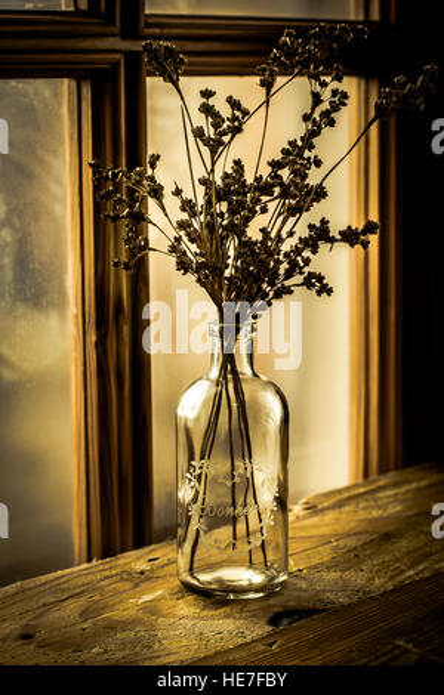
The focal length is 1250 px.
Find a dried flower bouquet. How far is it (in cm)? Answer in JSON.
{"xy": [239, 206], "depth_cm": 71.0}
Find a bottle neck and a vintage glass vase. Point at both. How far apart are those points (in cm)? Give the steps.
Bottle neck: at (233, 348), depth ≈ 73.3 cm
Vintage glass vase: at (233, 473), depth ≈ 74.0 cm
Difference in the image plane ≈ 7.5 cm
Depth difference = 74.0 - 73.3 = 0.7 cm
Distance = sqrt(difference in the image plane^2 + depth difference^2) = sqrt(7.5^2 + 0.7^2) = 7.5 cm
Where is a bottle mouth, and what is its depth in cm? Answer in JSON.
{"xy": [233, 330], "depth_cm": 72.5}
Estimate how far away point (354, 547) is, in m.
0.807
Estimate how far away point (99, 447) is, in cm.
83.2
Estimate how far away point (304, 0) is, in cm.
89.3
